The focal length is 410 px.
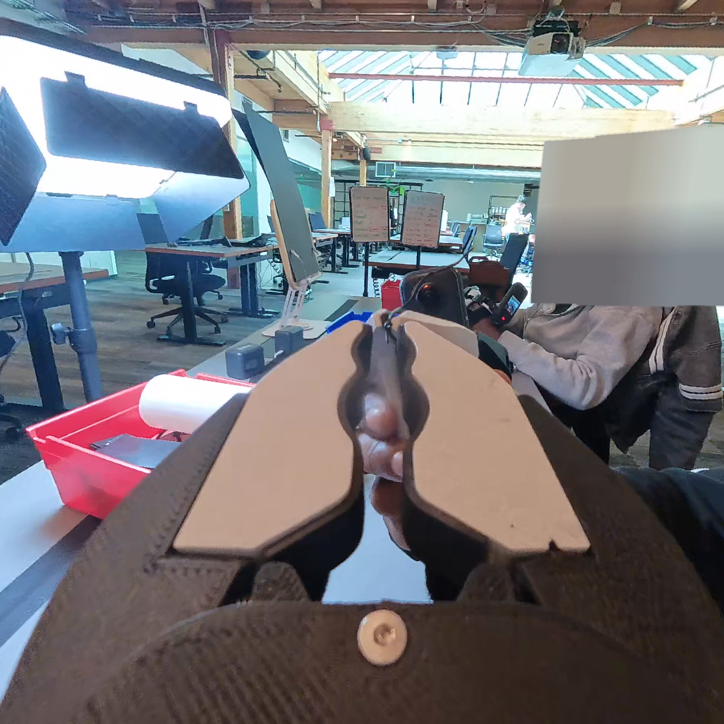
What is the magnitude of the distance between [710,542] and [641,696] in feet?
1.323

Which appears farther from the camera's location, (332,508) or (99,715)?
(332,508)

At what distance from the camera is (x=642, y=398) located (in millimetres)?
922

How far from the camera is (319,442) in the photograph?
8.3cm

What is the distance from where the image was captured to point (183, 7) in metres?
4.773

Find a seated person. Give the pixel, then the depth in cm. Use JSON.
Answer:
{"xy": [580, 353], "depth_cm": 95.9}

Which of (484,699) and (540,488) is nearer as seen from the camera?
(484,699)

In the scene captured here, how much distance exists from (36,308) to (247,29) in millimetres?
4634

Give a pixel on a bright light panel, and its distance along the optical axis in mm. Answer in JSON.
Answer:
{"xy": [96, 129], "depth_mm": 371}

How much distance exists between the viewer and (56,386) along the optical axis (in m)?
2.265

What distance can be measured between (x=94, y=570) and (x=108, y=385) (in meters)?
2.985

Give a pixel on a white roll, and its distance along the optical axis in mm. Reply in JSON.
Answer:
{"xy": [181, 400], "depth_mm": 541}

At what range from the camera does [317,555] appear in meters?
0.071

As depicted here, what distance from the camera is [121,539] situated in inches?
2.65

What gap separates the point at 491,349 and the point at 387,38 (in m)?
5.601

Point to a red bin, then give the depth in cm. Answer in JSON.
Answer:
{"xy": [69, 454], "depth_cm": 45.0}

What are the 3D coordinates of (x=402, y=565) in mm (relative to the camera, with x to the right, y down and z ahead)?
(45, 211, 429)

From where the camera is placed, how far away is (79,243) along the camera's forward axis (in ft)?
1.988

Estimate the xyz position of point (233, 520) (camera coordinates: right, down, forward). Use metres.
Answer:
(-0.020, 0.026, 0.069)

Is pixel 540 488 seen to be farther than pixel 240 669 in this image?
Yes

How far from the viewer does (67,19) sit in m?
5.023
